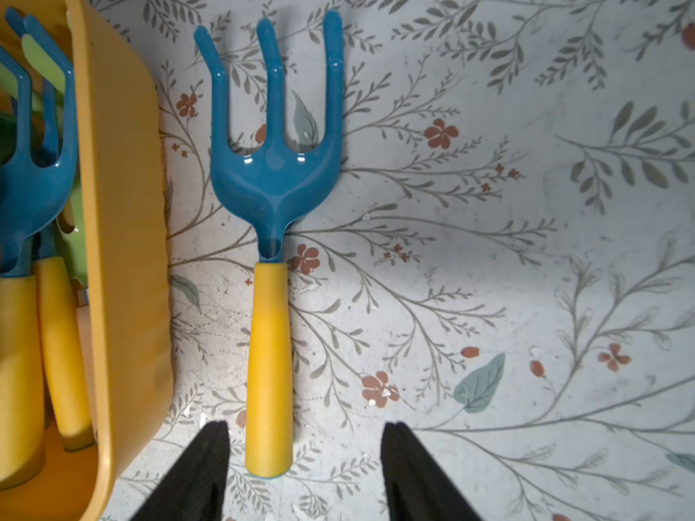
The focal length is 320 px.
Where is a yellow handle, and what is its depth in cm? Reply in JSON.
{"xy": [270, 382], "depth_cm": 16.4}
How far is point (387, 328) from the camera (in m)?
0.171
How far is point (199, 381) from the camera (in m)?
0.194
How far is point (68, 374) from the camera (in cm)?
17.9
